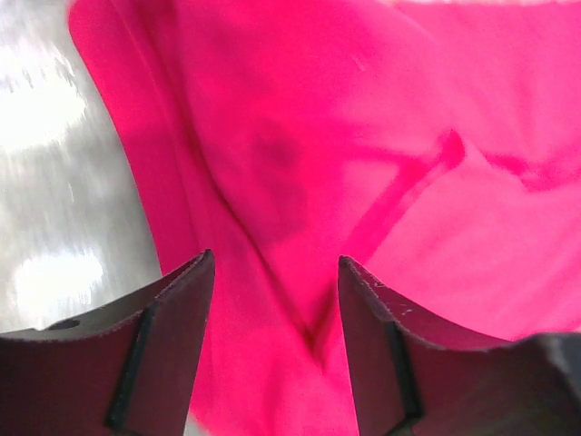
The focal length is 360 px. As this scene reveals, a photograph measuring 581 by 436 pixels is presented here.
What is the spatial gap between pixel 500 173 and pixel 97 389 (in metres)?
0.26

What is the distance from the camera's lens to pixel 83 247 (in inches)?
6.06

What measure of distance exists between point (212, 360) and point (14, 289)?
0.10m

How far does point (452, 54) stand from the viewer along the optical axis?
20.1cm

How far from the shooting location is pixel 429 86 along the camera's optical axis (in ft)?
0.65

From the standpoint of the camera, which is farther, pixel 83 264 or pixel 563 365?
pixel 83 264

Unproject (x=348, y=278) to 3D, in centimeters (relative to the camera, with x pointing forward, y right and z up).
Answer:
(12.5, 2.1, -2.0)

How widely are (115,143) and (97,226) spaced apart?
3.7 centimetres

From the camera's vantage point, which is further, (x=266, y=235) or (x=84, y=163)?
(x=266, y=235)

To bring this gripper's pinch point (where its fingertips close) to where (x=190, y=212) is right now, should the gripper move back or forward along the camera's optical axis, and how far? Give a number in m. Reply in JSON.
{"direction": "forward", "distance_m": 0.020}

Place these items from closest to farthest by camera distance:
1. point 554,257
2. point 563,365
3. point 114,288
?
1. point 563,365
2. point 114,288
3. point 554,257

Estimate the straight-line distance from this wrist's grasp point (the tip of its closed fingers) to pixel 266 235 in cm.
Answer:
3.5

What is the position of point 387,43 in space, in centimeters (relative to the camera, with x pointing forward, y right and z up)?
(17.8, 4.9, 8.9)

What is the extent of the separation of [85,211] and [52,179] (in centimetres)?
1.8

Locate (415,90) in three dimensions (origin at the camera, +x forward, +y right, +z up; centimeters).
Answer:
(19.6, 7.0, 7.2)

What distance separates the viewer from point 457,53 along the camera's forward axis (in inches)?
7.98

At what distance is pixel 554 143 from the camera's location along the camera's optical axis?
25.7cm

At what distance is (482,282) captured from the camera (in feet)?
0.89

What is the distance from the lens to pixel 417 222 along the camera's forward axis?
0.739 ft

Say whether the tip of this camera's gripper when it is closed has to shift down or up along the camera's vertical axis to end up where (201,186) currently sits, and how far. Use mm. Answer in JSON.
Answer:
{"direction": "up", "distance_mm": 34}

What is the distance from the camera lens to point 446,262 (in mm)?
246

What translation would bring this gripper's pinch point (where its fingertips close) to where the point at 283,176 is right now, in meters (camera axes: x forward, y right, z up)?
(0.027, 0.003, 0.039)

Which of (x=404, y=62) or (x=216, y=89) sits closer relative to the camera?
(x=216, y=89)

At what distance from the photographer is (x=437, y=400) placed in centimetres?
5.6

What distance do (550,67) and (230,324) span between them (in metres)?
0.26

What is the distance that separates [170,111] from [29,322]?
0.364 ft

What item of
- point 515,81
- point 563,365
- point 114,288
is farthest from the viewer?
point 515,81
